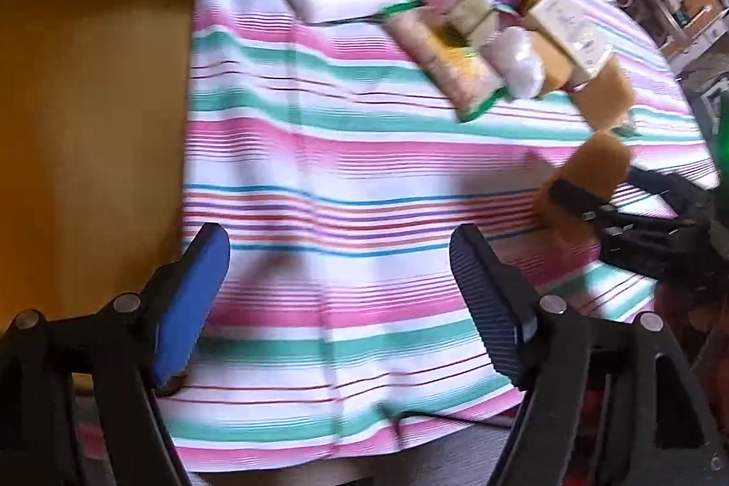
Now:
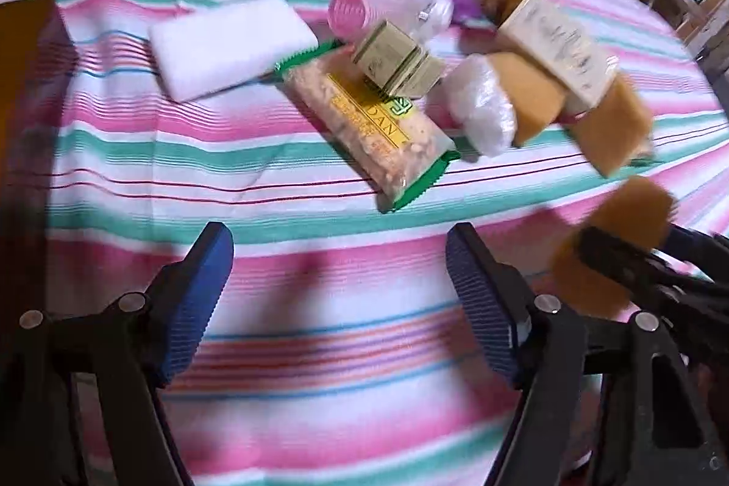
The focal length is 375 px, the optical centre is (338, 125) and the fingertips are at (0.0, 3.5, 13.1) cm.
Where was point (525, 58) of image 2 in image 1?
[545, 37]
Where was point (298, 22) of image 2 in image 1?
out of view
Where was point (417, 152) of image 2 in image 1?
[482, 82]
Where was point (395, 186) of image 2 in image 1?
[470, 104]
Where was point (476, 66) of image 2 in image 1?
[517, 33]
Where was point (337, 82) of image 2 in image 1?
[428, 27]
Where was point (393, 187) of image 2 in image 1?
[468, 104]
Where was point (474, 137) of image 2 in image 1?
[513, 83]
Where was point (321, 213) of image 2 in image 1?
[421, 116]
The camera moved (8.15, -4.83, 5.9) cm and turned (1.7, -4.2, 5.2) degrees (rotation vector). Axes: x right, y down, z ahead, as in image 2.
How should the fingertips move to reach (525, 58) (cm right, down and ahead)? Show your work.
Same point in image 1: (545, 37)
Lens distortion: too large to triangulate
Depth ≈ 25.6 cm
Right of the camera ≈ 14.2 cm
Down from the camera ≈ -5.0 cm
Offset = (right, down, depth) - fingertips = (14.2, -5.0, 25.6) - (0.0, 3.5, 13.1) = (14.2, -8.5, 12.5) cm
Is that point where the fingertips would close? no
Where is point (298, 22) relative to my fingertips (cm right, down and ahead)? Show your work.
Same point in image 1: out of view, so can't triangulate
Depth ≈ 23.2 cm
Right of the camera = (x - centre x) · depth / focal length = (298 - 338) · 23.2 / 375 = -2.5 cm
Down from the camera = (y - centre y) · depth / focal length = (22 - 125) · 23.2 / 375 = -6.4 cm
Offset = (right, down, depth) - fingertips = (-2.5, -6.4, 23.2) - (0.0, 3.5, 13.1) = (-2.5, -9.9, 10.1) cm
Is that point where the fingertips would close? no
